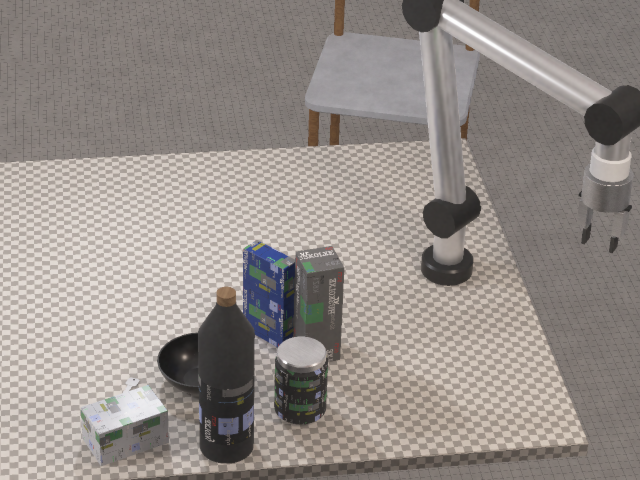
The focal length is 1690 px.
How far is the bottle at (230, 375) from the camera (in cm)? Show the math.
True span ≈ 8.4 cm
Endpoints: (199, 375), (253, 375)
Apparent span = 253 - 199 = 54 px
Depth = focal length × true span / apparent span = 1690 × 8.4 / 54 = 262.9 cm
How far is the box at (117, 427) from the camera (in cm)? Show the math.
True span ≈ 14.6 cm
Endpoints: (83, 439), (167, 411)
Apparent span = √((167 - 83)² + (439 - 411)²) = 89 px
Depth = focal length × true span / apparent span = 1690 × 14.6 / 89 = 277.2 cm
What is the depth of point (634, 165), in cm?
518.5
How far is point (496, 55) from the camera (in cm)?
281.2
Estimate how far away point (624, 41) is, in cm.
583.7
